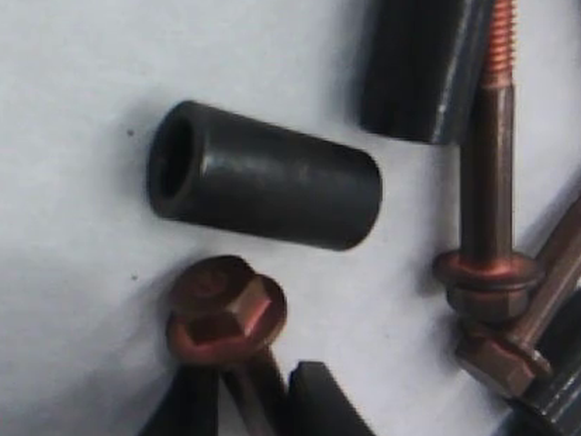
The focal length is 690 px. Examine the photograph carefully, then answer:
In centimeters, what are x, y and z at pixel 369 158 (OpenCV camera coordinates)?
(1.3, -1.0, 11.8)

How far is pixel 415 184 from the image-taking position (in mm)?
135

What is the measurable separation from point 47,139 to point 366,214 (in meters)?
0.051

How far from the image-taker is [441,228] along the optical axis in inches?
5.60

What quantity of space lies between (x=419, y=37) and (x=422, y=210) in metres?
0.038

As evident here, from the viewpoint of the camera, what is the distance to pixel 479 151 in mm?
132

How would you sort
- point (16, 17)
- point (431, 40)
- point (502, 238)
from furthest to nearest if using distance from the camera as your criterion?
point (502, 238) → point (431, 40) → point (16, 17)

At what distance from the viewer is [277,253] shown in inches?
4.88

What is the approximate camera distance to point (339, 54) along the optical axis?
11.8cm

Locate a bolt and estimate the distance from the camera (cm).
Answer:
(225, 308), 10.6 cm

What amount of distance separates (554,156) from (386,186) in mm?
44

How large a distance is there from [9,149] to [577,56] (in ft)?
0.370

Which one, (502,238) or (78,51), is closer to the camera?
(78,51)

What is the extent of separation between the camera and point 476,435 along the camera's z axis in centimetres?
16.7

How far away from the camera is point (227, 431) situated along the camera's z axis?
0.130 meters

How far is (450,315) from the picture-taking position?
15.1 centimetres

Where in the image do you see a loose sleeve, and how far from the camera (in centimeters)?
(263,173), 10.2 centimeters

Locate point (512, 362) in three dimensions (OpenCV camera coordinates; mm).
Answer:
(45, 29, 145)
